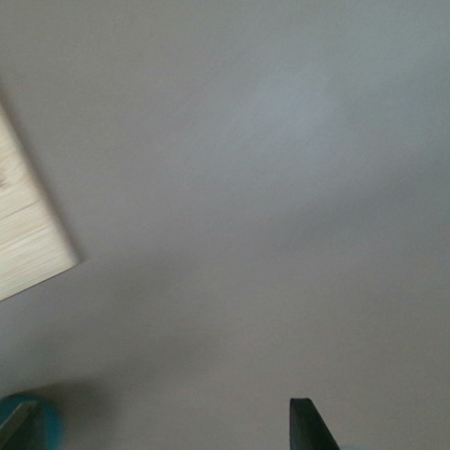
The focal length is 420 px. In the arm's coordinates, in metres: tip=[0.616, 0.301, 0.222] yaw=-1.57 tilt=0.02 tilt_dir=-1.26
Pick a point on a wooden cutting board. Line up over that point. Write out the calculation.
Wooden cutting board: at (0, 243)
Spot straight below the gripper: (177, 293)
Gap right in the image ~ -0.151 m
Gap up in the image ~ 0.050 m
Image right, in the arm's axes = (cos(yaw), sin(yaw)) = (cos(-1.57), sin(-1.57)) = (0.001, -1.000)
Image up, in the arm's axes = (-sin(yaw), cos(yaw)) = (1.000, 0.001)
Move = gap right * image right + gap up * image up = -0.151 * (0.001, -1.000) + 0.050 * (1.000, 0.001) = (0.050, 0.151) m
Goal = tip + move = (0.616, 0.301) + (0.050, 0.151) = (0.666, 0.452) m
Distance to move = sqrt(0.050**2 + 0.151**2) = 0.159 m
Lined up already (within 0.02 m)? 0.159 >= 0.02, so no
